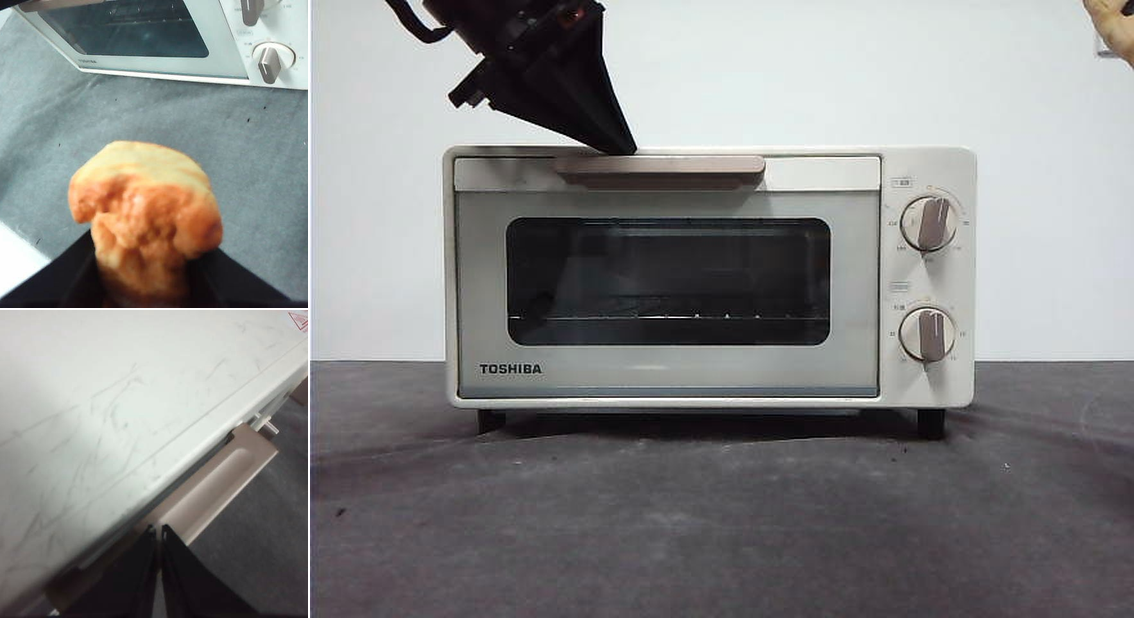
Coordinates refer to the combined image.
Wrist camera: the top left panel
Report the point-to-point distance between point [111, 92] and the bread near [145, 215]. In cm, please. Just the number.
41.9
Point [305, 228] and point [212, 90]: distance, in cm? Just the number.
19.6
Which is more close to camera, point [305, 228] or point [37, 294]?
point [37, 294]
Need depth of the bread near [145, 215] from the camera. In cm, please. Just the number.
7.8
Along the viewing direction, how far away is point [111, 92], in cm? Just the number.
47.4
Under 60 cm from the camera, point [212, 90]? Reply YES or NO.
YES
